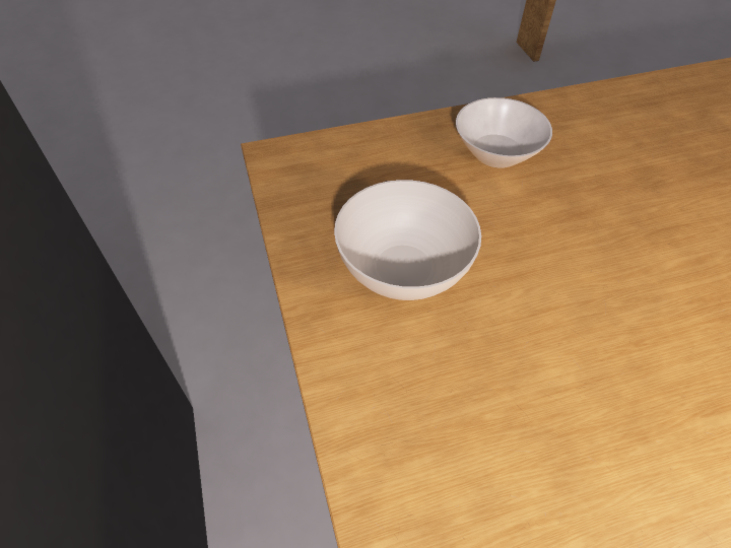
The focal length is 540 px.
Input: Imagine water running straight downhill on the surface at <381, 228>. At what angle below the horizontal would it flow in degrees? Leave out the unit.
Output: 45
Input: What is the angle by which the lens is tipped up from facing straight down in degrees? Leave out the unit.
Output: 38
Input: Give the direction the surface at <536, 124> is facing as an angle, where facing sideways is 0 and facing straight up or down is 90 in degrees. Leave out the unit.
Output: 32
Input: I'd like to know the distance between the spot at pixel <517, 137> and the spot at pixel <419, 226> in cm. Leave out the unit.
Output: 29.1
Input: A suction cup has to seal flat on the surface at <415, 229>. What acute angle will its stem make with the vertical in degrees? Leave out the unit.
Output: 42
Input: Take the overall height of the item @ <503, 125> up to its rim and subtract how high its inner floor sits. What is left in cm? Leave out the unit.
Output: 5.0
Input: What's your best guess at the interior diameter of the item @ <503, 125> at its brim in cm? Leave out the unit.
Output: 15.2
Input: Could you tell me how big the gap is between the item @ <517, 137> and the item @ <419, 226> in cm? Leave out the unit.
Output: 13.7
